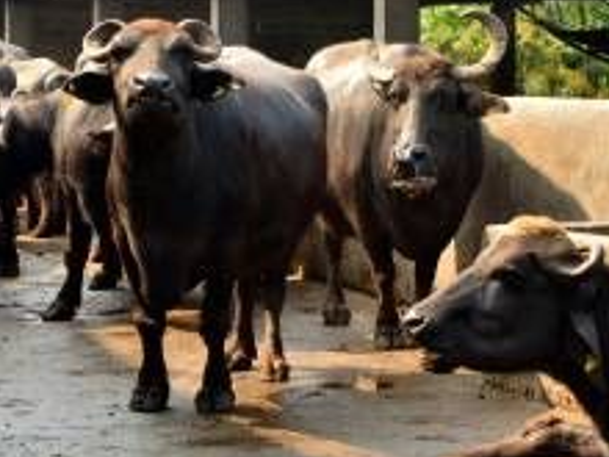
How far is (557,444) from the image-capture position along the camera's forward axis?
652cm

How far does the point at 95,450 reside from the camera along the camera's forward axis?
24.5 ft

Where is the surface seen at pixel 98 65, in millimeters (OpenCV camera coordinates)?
(-946, -752, 8447)

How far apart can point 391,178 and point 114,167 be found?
7.74 ft

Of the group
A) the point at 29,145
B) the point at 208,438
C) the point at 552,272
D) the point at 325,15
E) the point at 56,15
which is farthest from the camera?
the point at 56,15

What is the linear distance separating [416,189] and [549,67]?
15659 millimetres

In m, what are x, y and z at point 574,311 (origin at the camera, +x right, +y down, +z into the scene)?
(0.94, 0.29, 6.28)

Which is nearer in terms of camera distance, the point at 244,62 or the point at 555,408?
the point at 555,408

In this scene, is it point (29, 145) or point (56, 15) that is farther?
point (56, 15)

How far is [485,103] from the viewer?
34.6ft

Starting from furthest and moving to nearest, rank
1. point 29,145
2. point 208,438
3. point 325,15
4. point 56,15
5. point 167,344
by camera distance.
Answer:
point 56,15
point 325,15
point 29,145
point 167,344
point 208,438

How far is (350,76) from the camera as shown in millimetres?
11640

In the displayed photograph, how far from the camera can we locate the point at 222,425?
8.01 meters

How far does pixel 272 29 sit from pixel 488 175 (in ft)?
43.3

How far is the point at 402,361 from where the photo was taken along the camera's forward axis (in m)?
9.82

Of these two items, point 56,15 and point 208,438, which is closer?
point 208,438

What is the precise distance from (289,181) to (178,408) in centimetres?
143

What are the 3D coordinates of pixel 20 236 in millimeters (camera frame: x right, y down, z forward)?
(-2591, 73, 16907)

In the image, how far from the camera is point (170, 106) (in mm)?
7916

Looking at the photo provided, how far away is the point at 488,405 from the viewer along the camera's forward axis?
8.53 meters

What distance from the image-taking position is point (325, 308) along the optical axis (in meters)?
11.4

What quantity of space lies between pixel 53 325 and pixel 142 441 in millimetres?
3609

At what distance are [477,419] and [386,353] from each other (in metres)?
1.99
